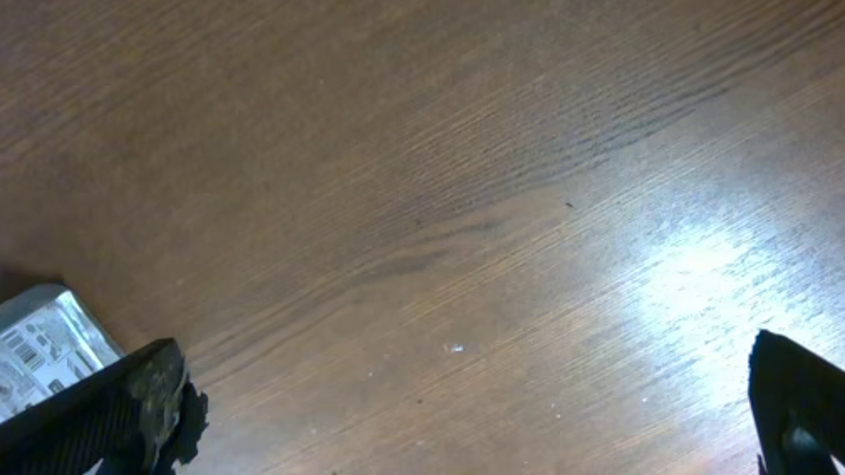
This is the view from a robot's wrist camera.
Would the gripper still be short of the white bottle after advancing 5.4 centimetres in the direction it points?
yep
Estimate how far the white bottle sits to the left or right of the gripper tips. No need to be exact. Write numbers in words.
twenty-one centimetres to the left
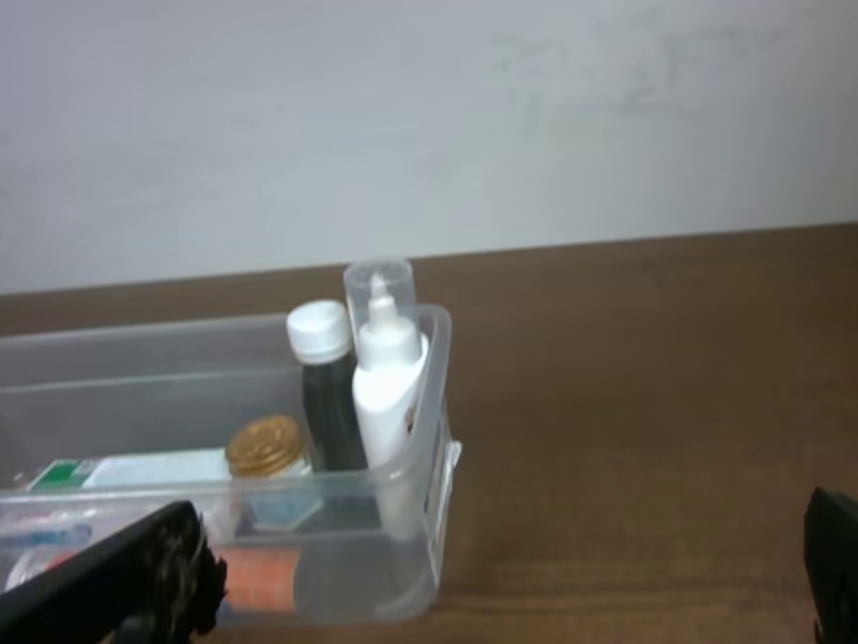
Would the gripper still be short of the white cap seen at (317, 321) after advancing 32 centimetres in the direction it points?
nope
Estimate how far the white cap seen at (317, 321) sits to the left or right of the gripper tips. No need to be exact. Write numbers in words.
eight centimetres to the left
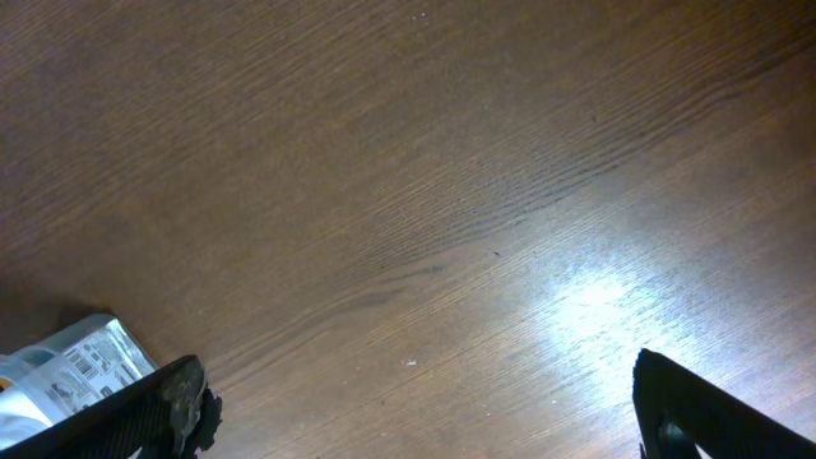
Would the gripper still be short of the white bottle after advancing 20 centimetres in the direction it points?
nope
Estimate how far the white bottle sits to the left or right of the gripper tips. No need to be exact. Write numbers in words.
twenty-one centimetres to the left
